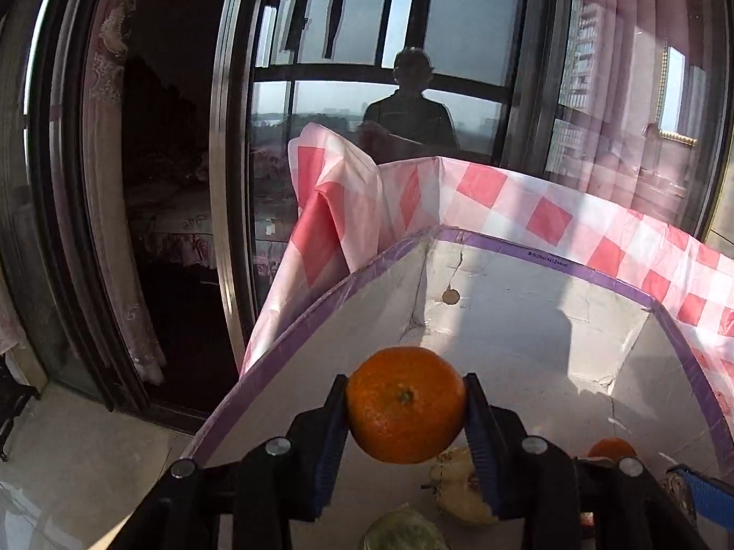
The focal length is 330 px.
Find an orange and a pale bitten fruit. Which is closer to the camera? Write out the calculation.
Orange: at (407, 405), depth ≈ 9.6 cm
Pale bitten fruit: at (460, 491), depth ≈ 18.0 cm
Comparison: 9.6 < 18.0
Closer to the camera: orange
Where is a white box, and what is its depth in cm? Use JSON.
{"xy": [517, 325], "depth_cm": 33.2}
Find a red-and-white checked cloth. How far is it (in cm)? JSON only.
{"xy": [544, 217], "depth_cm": 44.2}
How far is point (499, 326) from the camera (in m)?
0.340
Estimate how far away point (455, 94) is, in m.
0.492
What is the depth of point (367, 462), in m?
0.223
